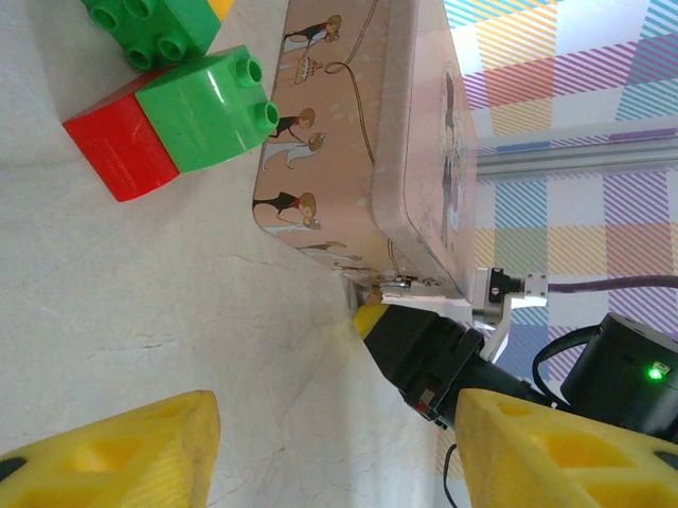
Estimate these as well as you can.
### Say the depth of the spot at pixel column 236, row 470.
That's 8.5 in.

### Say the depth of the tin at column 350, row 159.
That's 8.2 in.

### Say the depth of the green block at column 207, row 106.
That's 5.5 in.

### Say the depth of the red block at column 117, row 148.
That's 5.6 in.

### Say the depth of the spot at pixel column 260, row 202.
That's 8.9 in.

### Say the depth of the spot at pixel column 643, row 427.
That's 8.7 in.

